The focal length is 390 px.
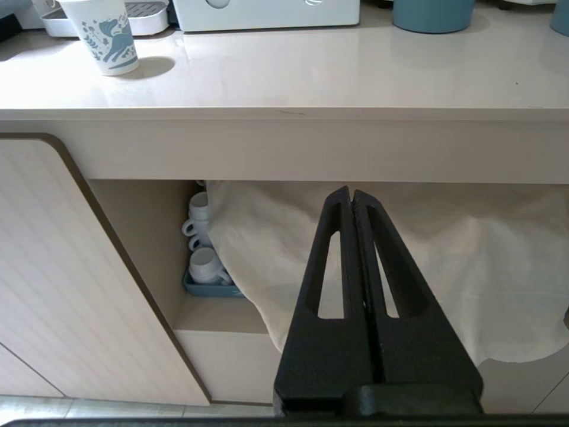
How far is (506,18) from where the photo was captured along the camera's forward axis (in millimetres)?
591

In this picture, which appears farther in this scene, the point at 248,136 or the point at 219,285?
the point at 219,285

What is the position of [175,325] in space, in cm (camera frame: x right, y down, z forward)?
(-22.5, 23.3, 82.6)

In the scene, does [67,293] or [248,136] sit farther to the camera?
[67,293]

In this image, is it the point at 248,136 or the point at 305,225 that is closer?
the point at 248,136

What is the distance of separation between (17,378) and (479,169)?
4.153 feet

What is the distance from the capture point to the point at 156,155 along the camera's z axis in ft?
1.679

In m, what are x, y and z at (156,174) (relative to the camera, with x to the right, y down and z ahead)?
(-0.171, -0.054, 0.537)

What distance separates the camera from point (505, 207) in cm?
67.7

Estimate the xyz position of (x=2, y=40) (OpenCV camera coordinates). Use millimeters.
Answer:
(-462, -284, 676)

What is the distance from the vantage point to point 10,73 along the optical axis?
1.884 ft

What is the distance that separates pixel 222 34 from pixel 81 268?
45.8 centimetres

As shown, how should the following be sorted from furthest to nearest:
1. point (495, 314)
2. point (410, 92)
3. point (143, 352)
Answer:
1. point (143, 352)
2. point (495, 314)
3. point (410, 92)

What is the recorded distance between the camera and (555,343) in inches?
27.33

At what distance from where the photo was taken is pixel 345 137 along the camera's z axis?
0.450 meters

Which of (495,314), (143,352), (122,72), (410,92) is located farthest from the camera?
(143,352)

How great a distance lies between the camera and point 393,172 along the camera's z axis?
1.566ft

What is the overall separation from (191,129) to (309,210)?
0.346 metres

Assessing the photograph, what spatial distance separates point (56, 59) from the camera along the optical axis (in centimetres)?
60.1

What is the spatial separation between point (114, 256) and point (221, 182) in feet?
0.859

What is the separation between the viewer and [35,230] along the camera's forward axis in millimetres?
637

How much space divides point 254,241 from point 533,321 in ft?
1.863

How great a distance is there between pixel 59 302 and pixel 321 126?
0.644 metres
